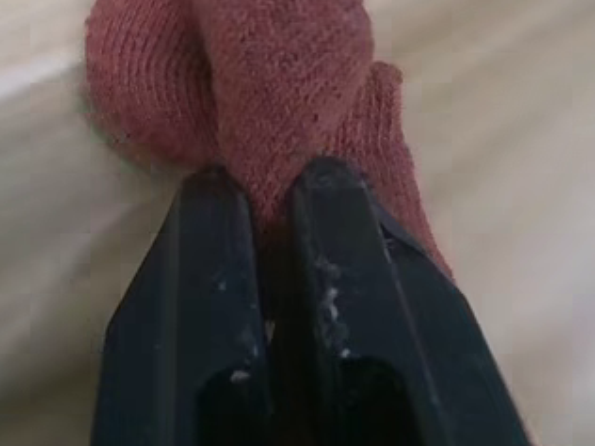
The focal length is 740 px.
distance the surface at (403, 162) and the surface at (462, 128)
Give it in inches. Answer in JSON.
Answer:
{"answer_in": 2.0}
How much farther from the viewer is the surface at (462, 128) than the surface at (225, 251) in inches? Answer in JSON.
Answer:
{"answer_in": 3.1}
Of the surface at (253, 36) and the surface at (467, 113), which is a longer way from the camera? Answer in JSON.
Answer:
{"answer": "surface at (467, 113)"}
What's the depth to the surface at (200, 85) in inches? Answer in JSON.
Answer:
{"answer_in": 4.0}
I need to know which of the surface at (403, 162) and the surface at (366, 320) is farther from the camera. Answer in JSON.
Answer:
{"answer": "surface at (403, 162)"}
